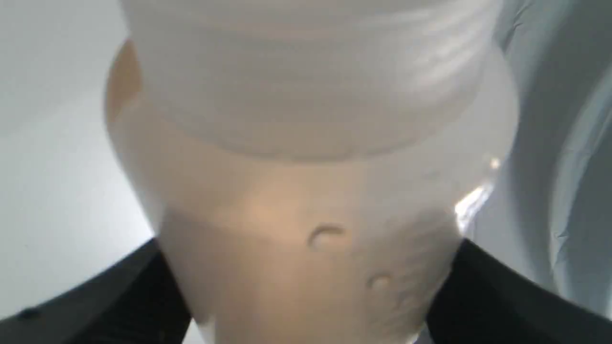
From this vantage point, how far off is the spot at (44,215)? Report lengths in m. Answer in a sentence. Answer: That's 0.261 m.
camera to the spot at (52,330) longer than camera to the spot at (36,102)? Answer: no
distance from camera to the spot at (39,186)? Report lengths in m. Tell me briefly. Answer: About 0.253 m.
Guess how far the spot at (35,314) is from the lens. Report lengths in m. Answer in a sentence. Answer: The depth is 0.069 m.
Distance, the spot at (39,186) to the spot at (44,215)? Report lengths in m. Tell me briefly. Answer: Roughly 0.020 m in a straight line.
I'd like to know the distance between the spot at (52,330) and the spot at (36,102). Report lengths in m. Tell me briefly. Answer: 0.213 m or so.
How far does the camera sit from the spot at (94,107)? Report lengths in m. Answer in a sentence. Answer: The camera is 0.264 m from the spot at (94,107).
